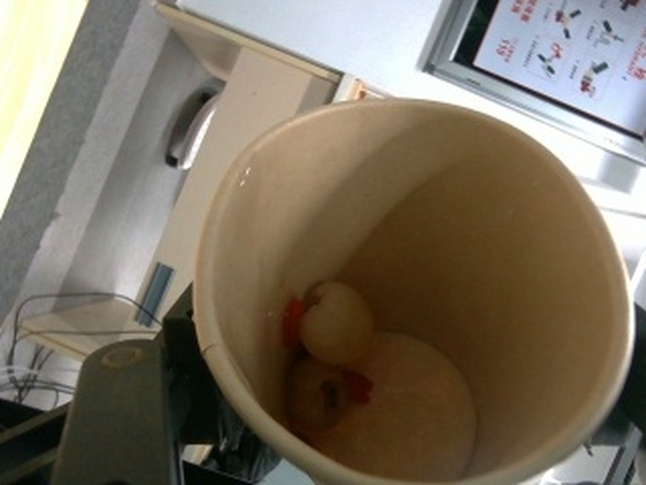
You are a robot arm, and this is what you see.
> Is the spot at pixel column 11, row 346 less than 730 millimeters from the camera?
no
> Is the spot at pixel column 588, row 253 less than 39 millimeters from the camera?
no
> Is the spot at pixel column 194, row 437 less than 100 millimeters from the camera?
yes
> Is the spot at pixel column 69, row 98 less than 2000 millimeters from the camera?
yes
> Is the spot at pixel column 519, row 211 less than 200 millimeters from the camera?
yes
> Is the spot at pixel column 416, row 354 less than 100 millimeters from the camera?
no
